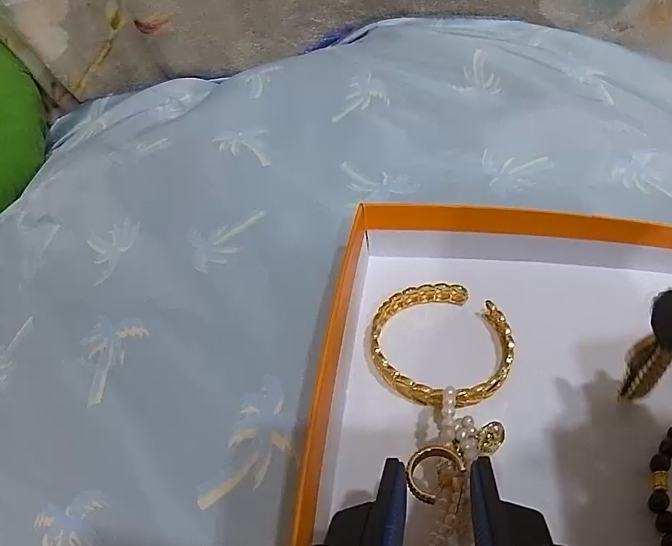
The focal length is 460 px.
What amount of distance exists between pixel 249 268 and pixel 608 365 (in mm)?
172

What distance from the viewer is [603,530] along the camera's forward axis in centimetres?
11.4

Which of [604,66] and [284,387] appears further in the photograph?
[604,66]

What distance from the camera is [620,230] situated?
7.34 inches

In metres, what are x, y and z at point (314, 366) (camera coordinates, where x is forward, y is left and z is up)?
(0.182, 0.009, -0.037)

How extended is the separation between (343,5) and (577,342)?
334mm

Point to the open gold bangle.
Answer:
(440, 344)

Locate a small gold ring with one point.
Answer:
(429, 468)

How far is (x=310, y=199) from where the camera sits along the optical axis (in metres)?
0.26

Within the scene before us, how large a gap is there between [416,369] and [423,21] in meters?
0.31

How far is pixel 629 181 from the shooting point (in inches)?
9.56

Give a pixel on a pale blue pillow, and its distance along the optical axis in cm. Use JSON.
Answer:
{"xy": [152, 225], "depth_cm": 26.4}

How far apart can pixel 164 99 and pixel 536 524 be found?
0.41m

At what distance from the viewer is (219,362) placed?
19.0cm

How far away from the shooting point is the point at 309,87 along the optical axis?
337 millimetres

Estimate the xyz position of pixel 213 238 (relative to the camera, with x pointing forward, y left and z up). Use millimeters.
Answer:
(248, 68, 20)

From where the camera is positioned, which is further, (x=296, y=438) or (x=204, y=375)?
(x=204, y=375)

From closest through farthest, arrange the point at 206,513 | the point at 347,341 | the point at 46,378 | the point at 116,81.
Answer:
the point at 206,513 → the point at 347,341 → the point at 46,378 → the point at 116,81

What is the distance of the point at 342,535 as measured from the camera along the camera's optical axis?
82mm

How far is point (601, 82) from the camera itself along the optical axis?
0.28m
